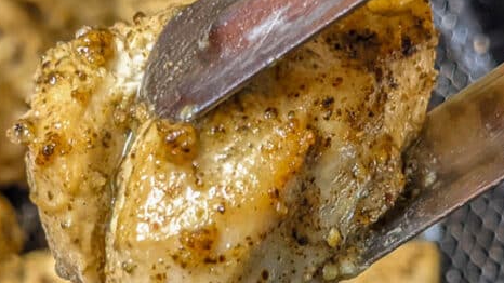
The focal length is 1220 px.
1. What depth does the camera see the chicken piece at pixel (227,179) at? Answer in cm.
Somewhere near 20.6cm.
